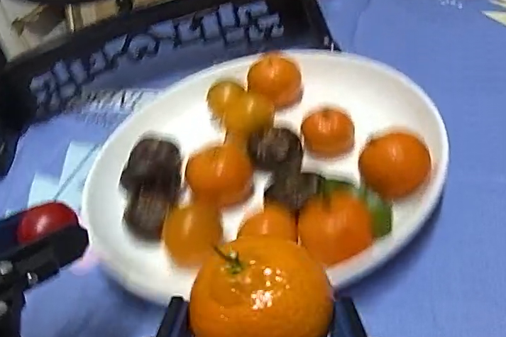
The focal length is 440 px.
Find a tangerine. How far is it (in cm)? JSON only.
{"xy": [336, 223], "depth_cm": 22.3}
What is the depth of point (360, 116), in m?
0.329
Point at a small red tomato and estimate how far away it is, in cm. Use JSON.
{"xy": [40, 221], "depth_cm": 18.2}
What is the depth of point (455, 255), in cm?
23.7
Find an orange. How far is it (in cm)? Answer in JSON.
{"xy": [260, 304], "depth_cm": 10.4}
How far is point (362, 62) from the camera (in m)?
0.339
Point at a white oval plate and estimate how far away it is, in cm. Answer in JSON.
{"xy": [367, 89], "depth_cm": 33.4}
